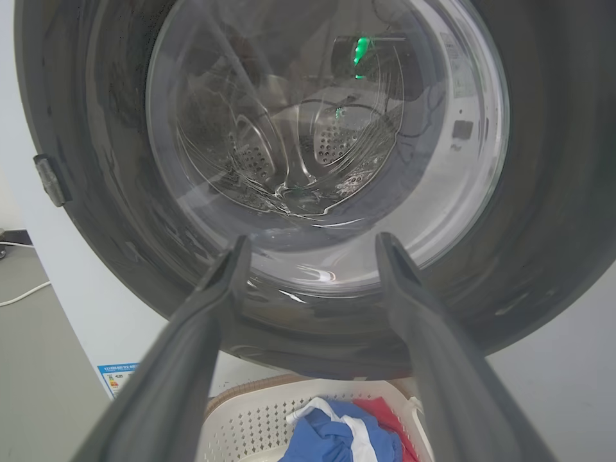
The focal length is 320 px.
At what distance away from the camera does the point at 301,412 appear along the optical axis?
1.533ft

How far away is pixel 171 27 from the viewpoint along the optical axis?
0.285 meters

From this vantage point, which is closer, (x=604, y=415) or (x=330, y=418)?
(x=330, y=418)

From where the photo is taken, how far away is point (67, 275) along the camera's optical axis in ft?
1.258

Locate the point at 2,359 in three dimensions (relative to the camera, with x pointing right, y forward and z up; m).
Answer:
(-0.619, 0.652, -0.260)

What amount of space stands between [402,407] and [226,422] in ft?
0.803

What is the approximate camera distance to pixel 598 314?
761mm

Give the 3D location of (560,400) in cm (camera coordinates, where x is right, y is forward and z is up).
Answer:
(49.1, 58.0, -33.1)

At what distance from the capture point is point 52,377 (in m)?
0.619

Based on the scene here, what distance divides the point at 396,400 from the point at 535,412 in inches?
12.91

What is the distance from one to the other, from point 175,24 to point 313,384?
468 mm

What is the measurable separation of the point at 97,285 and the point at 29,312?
1.805 feet

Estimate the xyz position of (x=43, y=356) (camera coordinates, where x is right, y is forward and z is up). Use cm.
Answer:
(-53.5, 65.8, -25.4)

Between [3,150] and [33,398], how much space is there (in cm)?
51.8

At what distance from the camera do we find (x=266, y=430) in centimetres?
49.0

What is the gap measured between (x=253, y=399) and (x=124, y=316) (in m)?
0.208

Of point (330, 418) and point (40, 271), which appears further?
point (40, 271)

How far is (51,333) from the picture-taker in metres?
0.710

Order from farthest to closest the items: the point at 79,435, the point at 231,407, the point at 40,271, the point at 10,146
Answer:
the point at 40,271, the point at 79,435, the point at 231,407, the point at 10,146

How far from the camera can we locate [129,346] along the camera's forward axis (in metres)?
0.459

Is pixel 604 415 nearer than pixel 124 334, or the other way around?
pixel 124 334

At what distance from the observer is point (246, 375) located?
51.6 cm

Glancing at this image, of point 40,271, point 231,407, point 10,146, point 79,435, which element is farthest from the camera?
point 40,271
